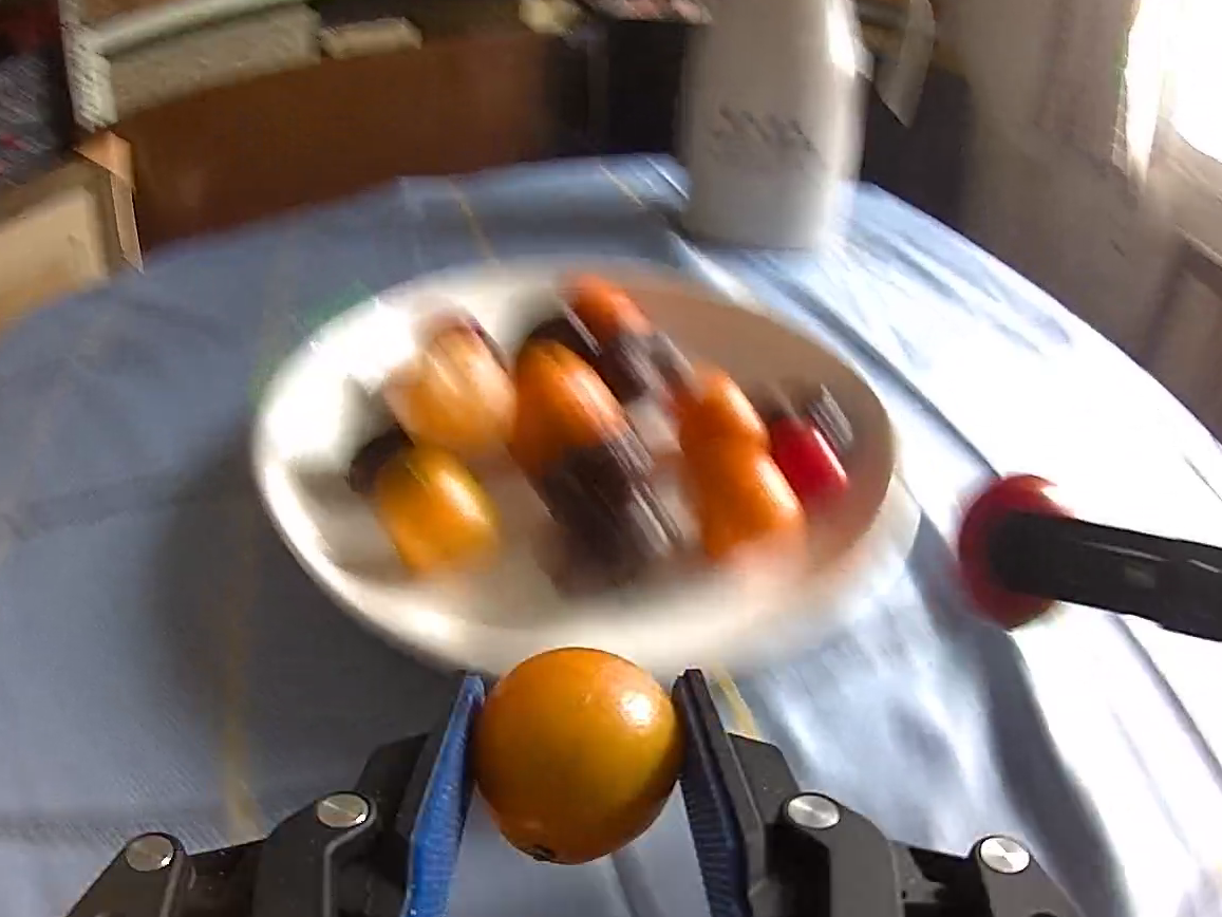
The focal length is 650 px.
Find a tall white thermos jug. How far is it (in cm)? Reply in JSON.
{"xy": [781, 70], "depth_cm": 37.1}
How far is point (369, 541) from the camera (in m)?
0.227
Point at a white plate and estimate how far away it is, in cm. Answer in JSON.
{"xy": [469, 633], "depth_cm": 17.5}
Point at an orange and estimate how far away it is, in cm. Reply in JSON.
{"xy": [575, 742], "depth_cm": 9.8}
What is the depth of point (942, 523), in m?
0.256
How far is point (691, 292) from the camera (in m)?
0.333
